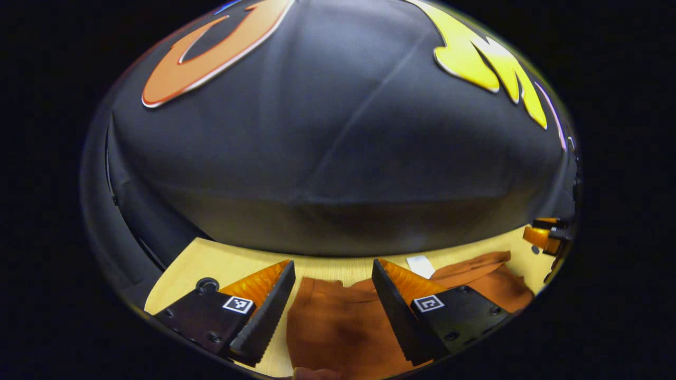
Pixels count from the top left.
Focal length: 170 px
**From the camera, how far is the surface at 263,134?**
Roughly 16 cm

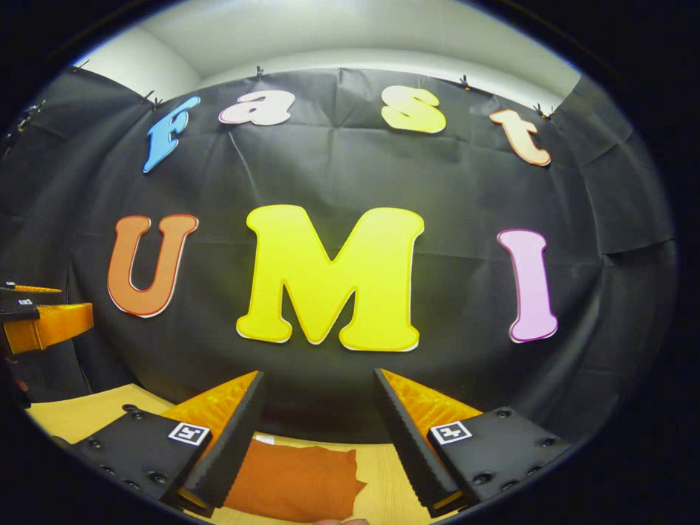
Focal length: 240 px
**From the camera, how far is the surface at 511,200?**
Roughly 53 cm

